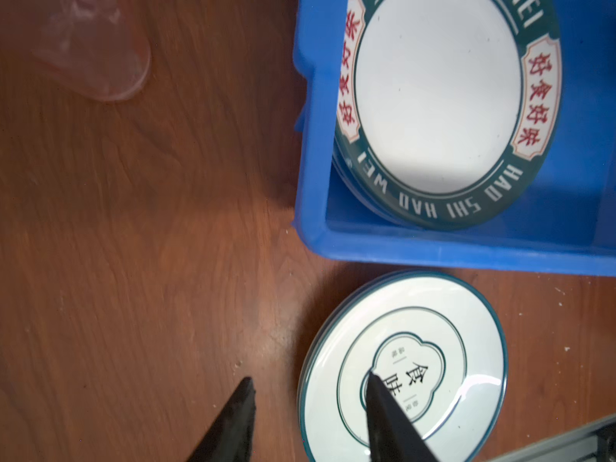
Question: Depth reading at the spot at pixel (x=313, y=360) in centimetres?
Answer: 19.4 centimetres.

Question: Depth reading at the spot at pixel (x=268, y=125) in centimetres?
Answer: 20.3 centimetres.

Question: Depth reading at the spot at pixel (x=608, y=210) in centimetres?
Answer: 27.2 centimetres.

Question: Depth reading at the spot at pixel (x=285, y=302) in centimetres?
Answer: 21.7 centimetres.

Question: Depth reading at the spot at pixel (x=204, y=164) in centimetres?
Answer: 19.6 centimetres.

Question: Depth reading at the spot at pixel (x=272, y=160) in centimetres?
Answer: 20.6 centimetres.

